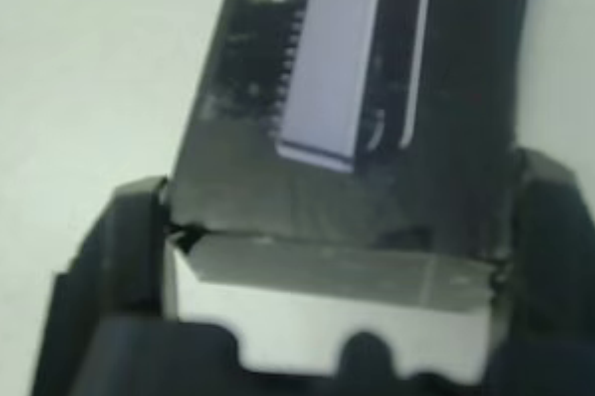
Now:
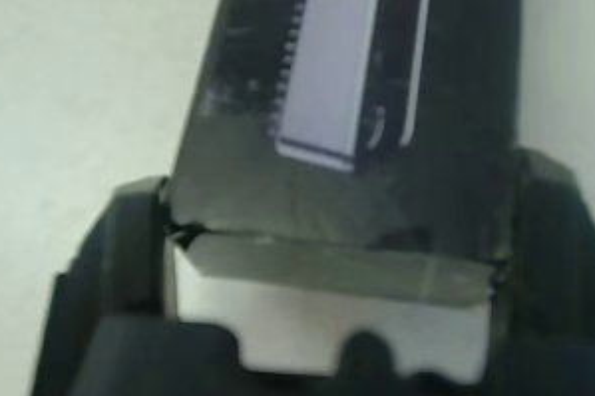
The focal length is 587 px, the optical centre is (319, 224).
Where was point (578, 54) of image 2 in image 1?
[560, 99]
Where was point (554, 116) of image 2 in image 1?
[539, 140]
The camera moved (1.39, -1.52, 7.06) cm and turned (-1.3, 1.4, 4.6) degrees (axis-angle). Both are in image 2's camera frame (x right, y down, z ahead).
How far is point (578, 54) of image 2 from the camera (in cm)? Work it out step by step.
Match in image 1: (560, 99)
Lens distortion: small
Corrected for the turn = (560, 99) rotated by (1.3, -1.4, -4.6) degrees = (533, 68)
Shift in x = 533 - 578 = -45 px
Pixels from centre = 533 - 319 = 214 px
Depth = (focal length * move right - pixels from centre * move ahead) / shift = (587 * 1.39 - 214 * 7.06) / (-45) = (815.93 - 1510.84) / (-45) = -694.91 / (-45) = 15.4 cm
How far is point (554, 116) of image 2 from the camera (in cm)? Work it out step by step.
Match in image 1: (539, 140)
Lens distortion: small
Corrected for the turn = (539, 140) rotated by (1.3, -1.4, -4.6) degrees = (516, 110)
Shift in x = 516 - 554 = -38 px
Pixels from centre = 516 - 319 = 197 px
Depth = (focal length * move right - pixels from centre * move ahead) / shift = (587 * 1.39 - 197 * 7.06) / (-38) = (815.93 - 1390.82) / (-38) = -574.89 / (-38) = 15.1 cm
